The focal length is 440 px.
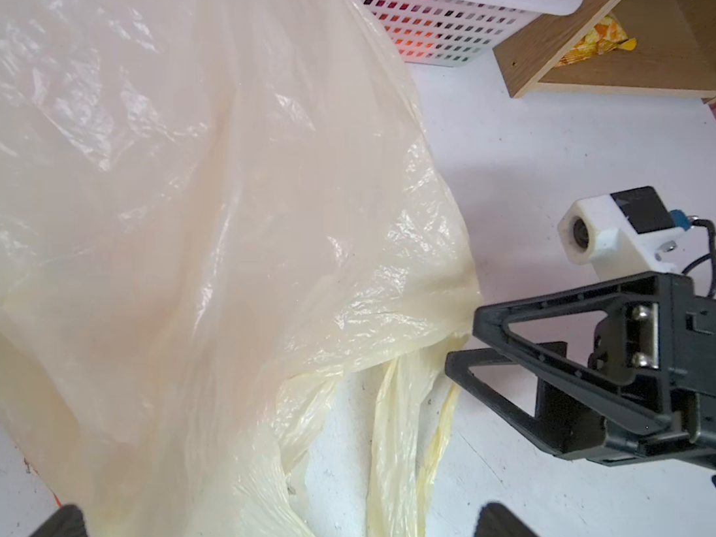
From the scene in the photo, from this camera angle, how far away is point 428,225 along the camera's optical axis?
0.806 feet

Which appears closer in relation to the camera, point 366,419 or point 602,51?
point 366,419

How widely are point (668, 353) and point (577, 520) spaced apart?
0.679 ft

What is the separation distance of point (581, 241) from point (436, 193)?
11.3 centimetres

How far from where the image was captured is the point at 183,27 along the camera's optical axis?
0.448ft

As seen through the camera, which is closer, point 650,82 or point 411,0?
point 411,0

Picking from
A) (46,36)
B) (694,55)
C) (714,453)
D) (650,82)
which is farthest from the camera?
(694,55)

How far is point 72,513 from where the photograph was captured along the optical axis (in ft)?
0.257

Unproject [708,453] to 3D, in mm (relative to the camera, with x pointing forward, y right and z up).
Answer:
(215, 146, -74)

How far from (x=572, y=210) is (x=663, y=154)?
1.168 ft

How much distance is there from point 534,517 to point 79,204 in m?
0.361

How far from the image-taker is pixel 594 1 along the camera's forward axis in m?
0.420

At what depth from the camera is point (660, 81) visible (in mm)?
588

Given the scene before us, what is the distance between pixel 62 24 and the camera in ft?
0.377

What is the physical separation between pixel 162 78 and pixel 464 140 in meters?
0.360

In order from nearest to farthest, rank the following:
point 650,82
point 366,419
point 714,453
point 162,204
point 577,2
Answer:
1. point 162,204
2. point 714,453
3. point 366,419
4. point 577,2
5. point 650,82

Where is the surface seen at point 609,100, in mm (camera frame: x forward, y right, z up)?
(572, 281, 180)

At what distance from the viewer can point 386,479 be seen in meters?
0.295

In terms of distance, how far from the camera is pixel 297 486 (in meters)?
0.279

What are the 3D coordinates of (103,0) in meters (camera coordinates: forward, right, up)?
(0.120, -0.075, 0.074)

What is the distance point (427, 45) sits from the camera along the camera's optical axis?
1.386ft

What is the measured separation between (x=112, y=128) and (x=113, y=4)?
33 mm

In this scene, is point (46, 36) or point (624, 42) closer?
point (46, 36)
